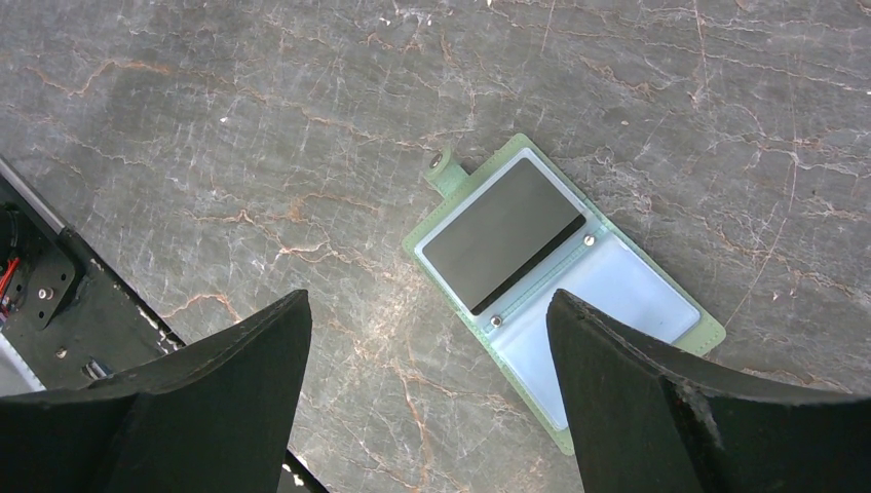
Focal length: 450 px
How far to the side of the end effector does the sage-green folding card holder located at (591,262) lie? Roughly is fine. Right by 9 centimetres.
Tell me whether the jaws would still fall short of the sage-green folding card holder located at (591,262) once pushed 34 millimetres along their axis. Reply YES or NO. YES.
